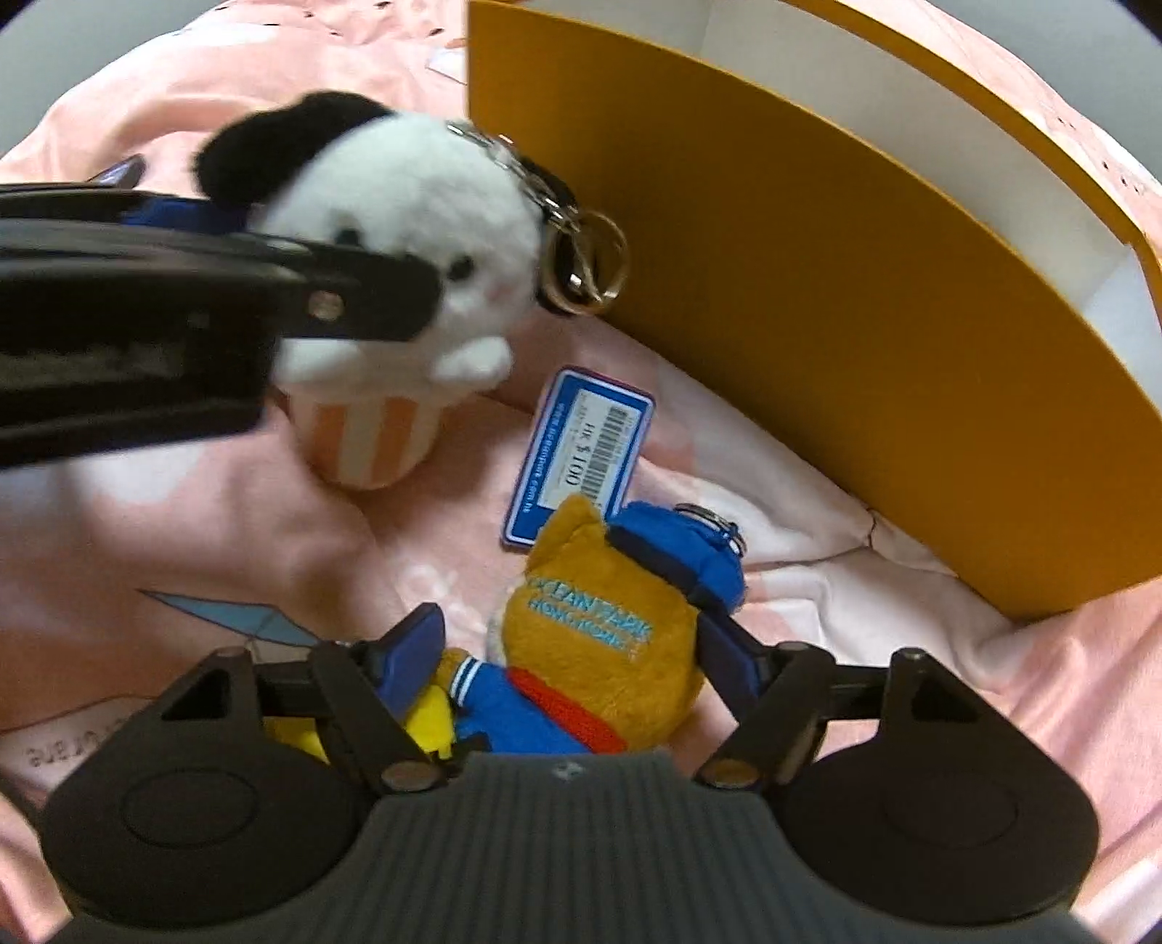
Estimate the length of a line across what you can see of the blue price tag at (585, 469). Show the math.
True size ≈ 3.3 cm
Edges: (527, 452), (628, 483)
Size in the image = √((628 − 527)² + (483 − 452)²) = 106 px
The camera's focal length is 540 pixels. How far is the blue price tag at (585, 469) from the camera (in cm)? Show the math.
Depth = focal length × true size / size in the image = 540 × 3.3 / 106 = 16.8 cm
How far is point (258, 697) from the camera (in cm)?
6.6
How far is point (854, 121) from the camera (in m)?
0.235
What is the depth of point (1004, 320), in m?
0.100
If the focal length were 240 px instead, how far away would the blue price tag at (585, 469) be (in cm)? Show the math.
Depth = focal length × true size / size in the image = 240 × 3.3 / 106 = 7.5 cm
